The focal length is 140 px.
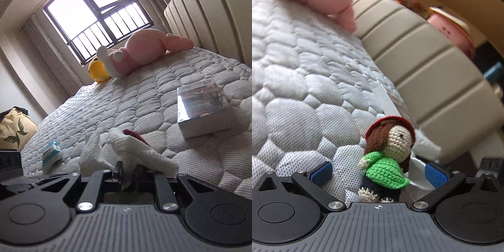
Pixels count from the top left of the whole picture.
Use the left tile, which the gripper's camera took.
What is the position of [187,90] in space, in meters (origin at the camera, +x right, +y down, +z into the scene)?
(0.119, -0.069, 0.255)

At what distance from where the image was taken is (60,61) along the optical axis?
6.895ft

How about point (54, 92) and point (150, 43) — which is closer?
point (150, 43)

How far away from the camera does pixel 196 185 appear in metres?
0.071

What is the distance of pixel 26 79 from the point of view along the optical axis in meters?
1.714

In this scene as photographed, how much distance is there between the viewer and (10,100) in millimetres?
1484

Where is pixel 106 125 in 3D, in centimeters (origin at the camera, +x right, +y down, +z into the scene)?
(-5.6, -0.1, 42.1)

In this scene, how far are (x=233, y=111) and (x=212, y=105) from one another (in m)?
0.052

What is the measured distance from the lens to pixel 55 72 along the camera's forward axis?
7.240ft

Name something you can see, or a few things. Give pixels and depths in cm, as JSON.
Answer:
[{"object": "box", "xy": [203, 110], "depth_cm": 18.2}, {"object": "paper towel", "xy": [133, 151], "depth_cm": 11.4}]

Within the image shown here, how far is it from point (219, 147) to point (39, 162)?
2.089 feet

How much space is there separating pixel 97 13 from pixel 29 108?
1761mm

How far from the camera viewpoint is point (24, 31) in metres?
1.773

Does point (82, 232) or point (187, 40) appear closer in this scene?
point (82, 232)

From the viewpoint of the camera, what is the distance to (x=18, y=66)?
5.265 feet

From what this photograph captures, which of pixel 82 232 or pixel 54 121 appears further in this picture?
pixel 54 121

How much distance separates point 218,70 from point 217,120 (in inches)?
9.17

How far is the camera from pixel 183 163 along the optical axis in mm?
178
